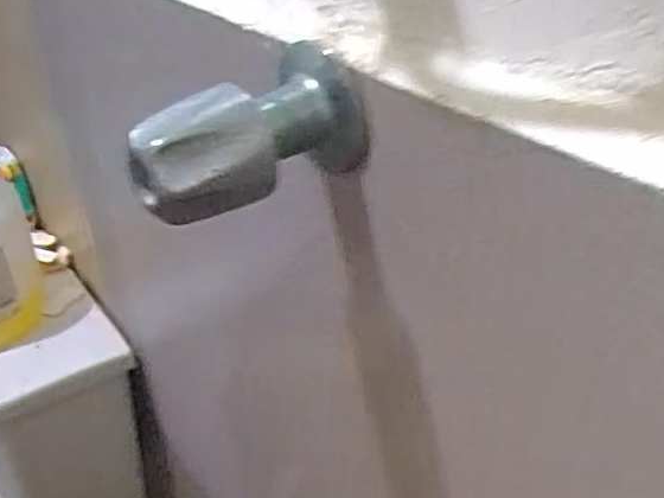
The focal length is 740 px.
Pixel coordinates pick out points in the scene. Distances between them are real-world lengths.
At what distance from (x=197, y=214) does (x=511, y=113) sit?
0.143m

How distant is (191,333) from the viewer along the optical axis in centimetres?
84.5

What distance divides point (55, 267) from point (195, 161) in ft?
2.481

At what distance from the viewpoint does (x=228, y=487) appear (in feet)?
2.962

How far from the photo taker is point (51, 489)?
3.086 feet

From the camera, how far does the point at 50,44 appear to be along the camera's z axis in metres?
0.786

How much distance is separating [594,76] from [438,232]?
10.7cm

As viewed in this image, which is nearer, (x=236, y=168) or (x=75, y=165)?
(x=236, y=168)

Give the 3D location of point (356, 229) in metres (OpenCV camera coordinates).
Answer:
(0.013, -0.011, 0.413)

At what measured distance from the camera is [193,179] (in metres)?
0.315

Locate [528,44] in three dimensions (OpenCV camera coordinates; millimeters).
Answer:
(77, -80, 290)

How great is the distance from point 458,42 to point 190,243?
51.0 cm

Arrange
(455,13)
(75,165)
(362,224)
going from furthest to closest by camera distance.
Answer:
(75,165)
(362,224)
(455,13)

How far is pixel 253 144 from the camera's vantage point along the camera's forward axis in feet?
1.067

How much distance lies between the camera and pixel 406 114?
0.329 metres

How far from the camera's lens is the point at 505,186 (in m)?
0.302

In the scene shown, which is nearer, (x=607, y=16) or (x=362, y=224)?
(x=607, y=16)

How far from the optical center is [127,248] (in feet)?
2.712

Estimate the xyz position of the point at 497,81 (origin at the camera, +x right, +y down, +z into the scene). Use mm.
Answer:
(67, -68, 301)

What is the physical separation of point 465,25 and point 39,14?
603mm

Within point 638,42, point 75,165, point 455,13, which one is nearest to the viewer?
point 638,42

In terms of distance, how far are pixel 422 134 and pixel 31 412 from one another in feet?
2.477

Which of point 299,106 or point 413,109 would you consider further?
point 299,106
